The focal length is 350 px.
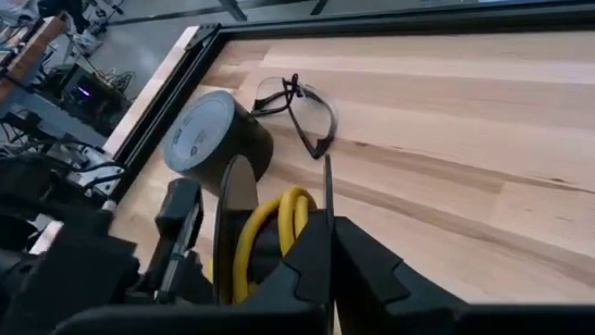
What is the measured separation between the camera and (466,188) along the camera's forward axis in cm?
27.8

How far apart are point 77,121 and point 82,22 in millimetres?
2557

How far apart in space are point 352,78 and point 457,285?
251 millimetres

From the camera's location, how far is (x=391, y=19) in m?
0.397

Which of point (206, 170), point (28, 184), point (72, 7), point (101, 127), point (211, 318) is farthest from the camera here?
point (72, 7)

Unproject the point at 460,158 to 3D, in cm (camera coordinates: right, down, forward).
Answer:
(13.6, -0.8, 29.3)

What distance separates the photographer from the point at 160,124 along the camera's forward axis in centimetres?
57.8

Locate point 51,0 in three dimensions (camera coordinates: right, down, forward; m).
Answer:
(-2.539, -1.724, 3.643)

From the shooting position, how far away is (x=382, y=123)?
0.355 m

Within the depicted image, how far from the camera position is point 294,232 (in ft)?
0.367

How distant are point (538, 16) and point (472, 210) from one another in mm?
180

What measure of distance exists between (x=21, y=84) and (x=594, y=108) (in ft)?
6.595

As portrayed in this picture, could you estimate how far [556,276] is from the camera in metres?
0.220

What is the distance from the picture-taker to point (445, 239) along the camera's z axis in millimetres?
267

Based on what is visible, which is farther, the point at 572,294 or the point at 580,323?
the point at 572,294

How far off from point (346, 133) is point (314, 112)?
0.059m

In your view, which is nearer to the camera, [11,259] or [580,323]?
[580,323]

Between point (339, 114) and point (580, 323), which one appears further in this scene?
point (339, 114)

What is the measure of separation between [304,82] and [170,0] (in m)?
3.556

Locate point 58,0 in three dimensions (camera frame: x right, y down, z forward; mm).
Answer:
(-2499, -1743, 3683)

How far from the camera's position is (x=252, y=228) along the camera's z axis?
0.117m

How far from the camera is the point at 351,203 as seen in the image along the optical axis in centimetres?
32.7

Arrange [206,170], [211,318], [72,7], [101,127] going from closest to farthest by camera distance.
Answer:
[211,318]
[206,170]
[101,127]
[72,7]
